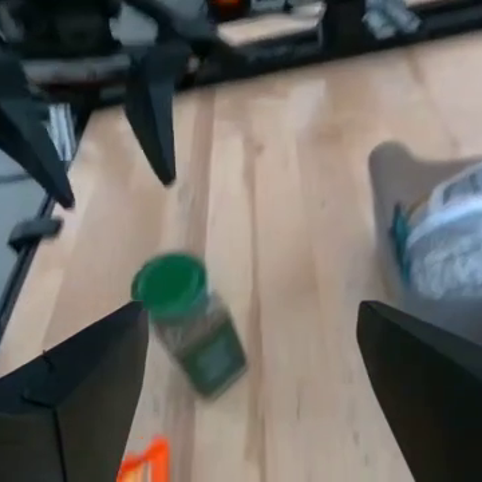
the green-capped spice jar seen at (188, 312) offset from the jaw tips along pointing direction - 0.105 meters
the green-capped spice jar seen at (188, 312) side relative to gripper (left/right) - left
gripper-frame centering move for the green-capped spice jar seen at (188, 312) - 0.022 meters to the left, 0.058 meters down
